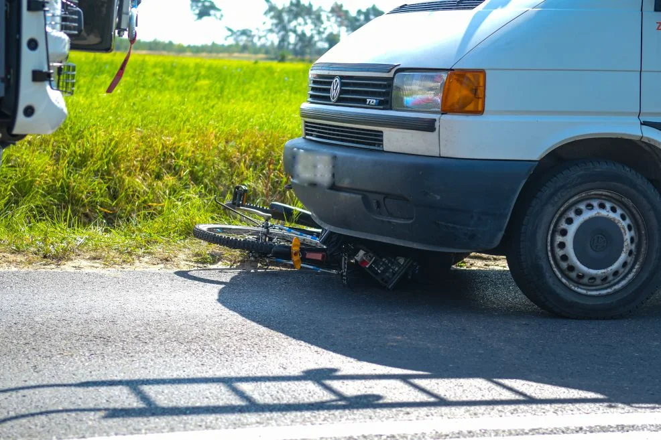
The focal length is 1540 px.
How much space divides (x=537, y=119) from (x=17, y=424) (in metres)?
3.73

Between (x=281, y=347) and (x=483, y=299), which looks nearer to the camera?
(x=281, y=347)

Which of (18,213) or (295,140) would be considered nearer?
(295,140)

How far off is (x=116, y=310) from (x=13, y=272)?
5.47 feet

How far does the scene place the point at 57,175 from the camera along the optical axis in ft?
41.1

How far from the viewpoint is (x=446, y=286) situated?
388 inches

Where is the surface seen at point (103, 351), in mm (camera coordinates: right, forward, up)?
(-1009, 6830, -584)

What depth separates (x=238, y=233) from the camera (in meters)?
10.8

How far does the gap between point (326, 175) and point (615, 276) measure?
173cm

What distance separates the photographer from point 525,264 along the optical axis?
8.30 meters

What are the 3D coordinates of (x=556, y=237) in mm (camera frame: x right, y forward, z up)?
(1233, 8390, -95)

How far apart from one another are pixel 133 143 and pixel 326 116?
16.5ft

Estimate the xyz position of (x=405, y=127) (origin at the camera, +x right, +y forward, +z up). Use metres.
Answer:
(0.40, 8.12, 0.49)

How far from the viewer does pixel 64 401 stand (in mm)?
5692

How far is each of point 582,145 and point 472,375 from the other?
250 cm

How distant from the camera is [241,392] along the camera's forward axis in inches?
235

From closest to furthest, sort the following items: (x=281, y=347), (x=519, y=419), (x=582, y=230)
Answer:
(x=519, y=419) → (x=281, y=347) → (x=582, y=230)

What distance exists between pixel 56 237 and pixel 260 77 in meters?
32.9

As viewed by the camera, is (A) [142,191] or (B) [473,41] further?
(A) [142,191]

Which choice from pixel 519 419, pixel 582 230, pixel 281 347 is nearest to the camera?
pixel 519 419

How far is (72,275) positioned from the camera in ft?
31.3

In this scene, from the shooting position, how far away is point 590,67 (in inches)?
319

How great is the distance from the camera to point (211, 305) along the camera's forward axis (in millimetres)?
8457
